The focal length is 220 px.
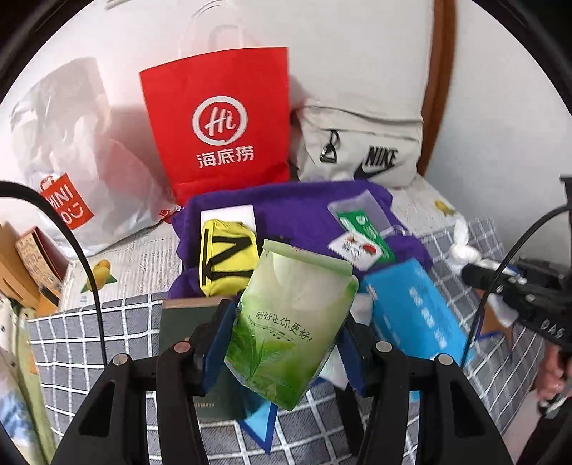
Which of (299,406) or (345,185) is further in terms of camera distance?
(345,185)

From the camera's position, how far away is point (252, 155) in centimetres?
34.9

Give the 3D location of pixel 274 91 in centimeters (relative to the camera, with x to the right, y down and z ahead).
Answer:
(-1.3, -24.1, 27.4)

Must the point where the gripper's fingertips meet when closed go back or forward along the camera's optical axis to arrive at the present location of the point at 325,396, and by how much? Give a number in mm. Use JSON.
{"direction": "forward", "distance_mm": 63}

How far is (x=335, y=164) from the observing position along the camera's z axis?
0.382m

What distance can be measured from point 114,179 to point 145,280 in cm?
16.2

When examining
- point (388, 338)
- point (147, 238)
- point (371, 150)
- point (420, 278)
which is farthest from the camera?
point (371, 150)

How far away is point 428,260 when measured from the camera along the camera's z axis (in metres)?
0.305

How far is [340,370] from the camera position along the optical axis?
0.613 feet

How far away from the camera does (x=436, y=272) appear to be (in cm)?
29.8

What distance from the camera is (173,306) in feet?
0.642

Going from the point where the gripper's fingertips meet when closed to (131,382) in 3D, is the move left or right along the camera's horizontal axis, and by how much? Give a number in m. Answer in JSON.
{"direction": "left", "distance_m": 0.054}

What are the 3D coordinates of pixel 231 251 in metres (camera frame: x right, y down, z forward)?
(-0.064, 0.003, 0.268)

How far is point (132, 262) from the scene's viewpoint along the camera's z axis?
1.003 feet

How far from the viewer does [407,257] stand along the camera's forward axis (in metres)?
0.286

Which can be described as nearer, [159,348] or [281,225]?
[159,348]

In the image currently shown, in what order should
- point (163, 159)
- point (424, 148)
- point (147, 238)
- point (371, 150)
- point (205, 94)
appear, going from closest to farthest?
point (205, 94) → point (163, 159) → point (147, 238) → point (371, 150) → point (424, 148)

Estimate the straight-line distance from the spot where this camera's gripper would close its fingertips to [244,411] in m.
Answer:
0.106

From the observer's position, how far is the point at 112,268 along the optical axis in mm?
294

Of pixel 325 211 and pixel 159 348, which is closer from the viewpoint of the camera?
pixel 159 348

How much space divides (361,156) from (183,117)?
1.064ft

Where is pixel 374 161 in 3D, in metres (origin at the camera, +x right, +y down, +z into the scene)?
(0.183, -0.174, 0.387)

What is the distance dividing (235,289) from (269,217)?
0.164 m

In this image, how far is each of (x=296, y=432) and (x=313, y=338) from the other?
168 mm

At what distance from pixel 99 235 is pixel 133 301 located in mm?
147

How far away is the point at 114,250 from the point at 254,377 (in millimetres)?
376

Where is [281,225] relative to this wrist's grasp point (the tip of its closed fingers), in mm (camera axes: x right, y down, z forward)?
(-1, -73, 224)
